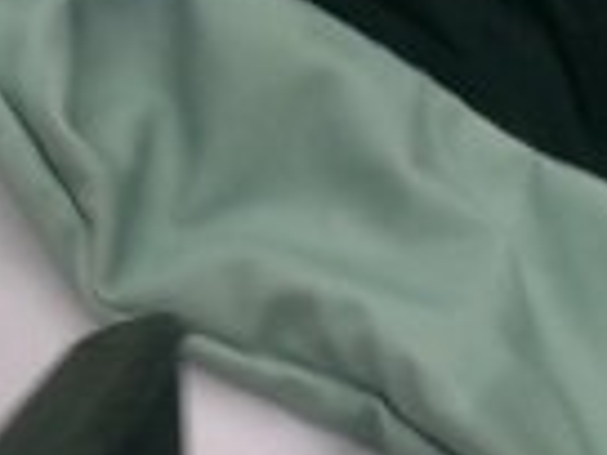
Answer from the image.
Let me know the depth of the surface at (x=153, y=229).
around 6.1 in
How far away from the viewer does the surface at (x=189, y=42) sit?
around 7.0 in
Find the distance between the surface at (x=390, y=162) and the camera.
around 6.4 in
Compute the depth of the surface at (x=158, y=91) in camera coordinates.
around 6.8 in
the surface at (x=345, y=136) further than 2.6 in from cam
Answer yes or no.
yes
Give the depth of the surface at (x=131, y=24) relative to the camera.
around 7.1 in
Find the real distance, not the image one, between the surface at (x=189, y=42) and the surface at (x=131, y=24).
around 0.5 in
